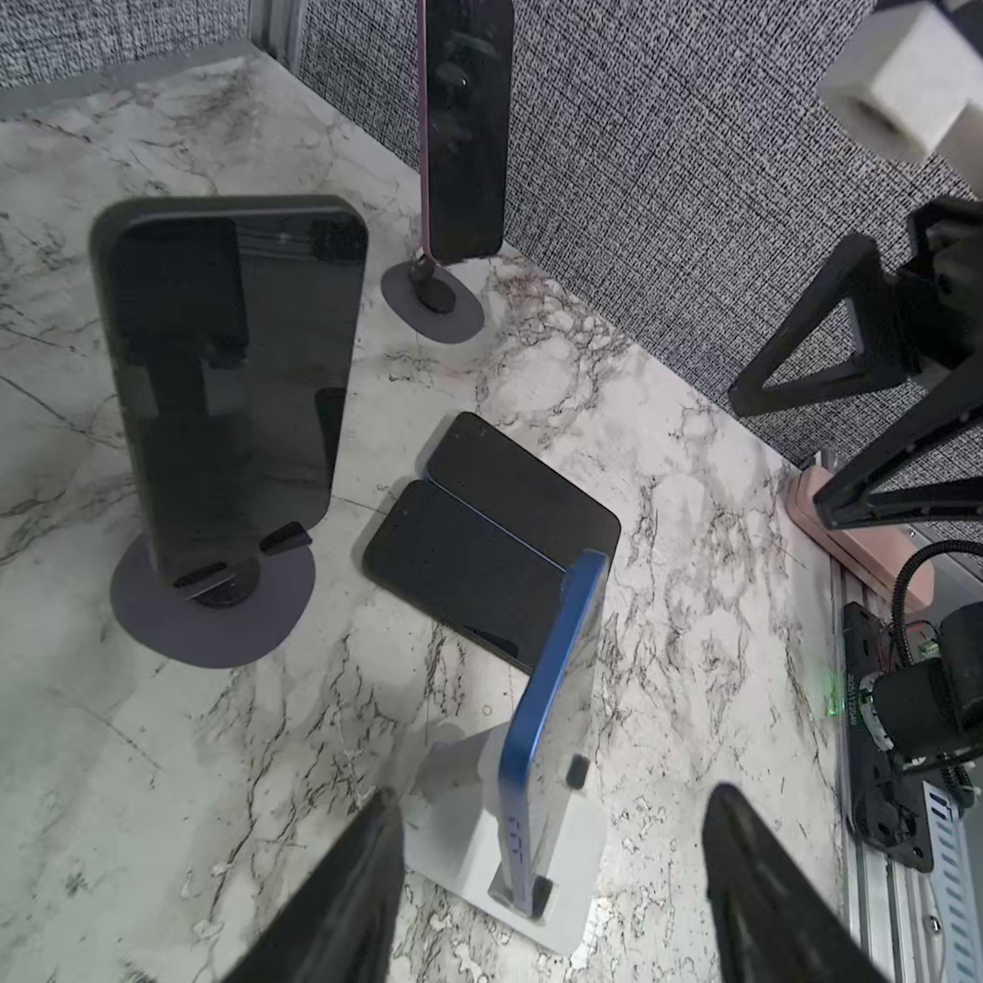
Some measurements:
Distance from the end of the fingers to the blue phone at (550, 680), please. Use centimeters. About 4.4 centimeters
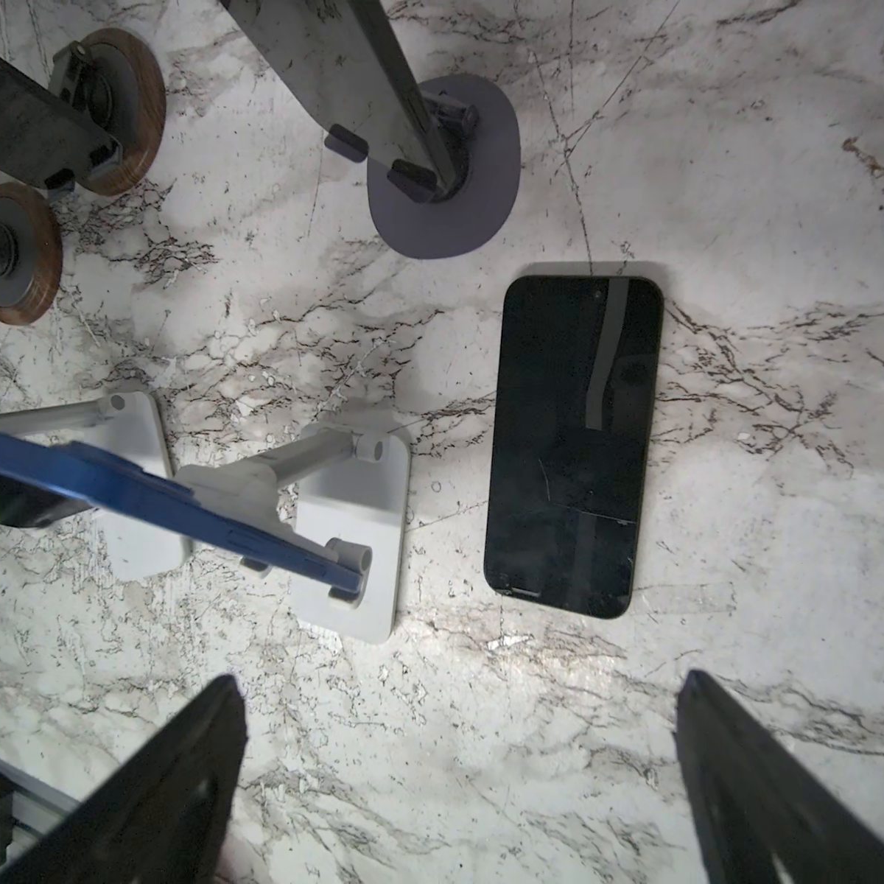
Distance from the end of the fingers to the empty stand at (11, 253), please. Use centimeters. About 42.8 centimeters
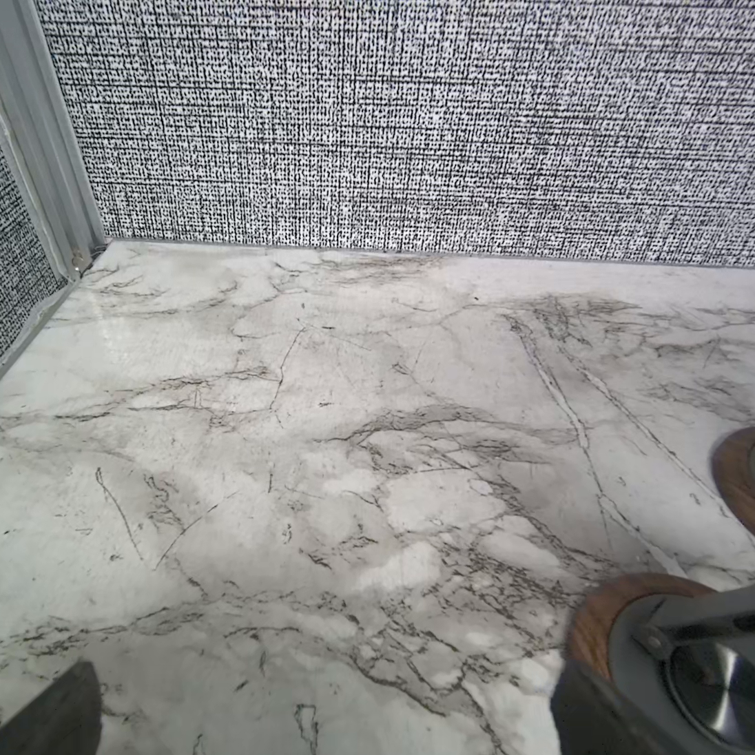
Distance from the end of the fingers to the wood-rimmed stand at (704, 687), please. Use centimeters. About 15.5 centimeters
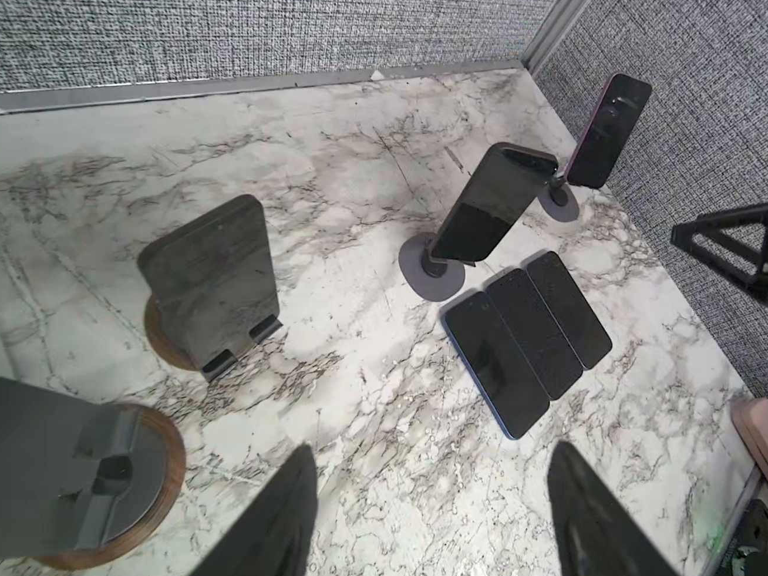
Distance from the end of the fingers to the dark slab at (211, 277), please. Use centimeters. About 20.7 centimeters
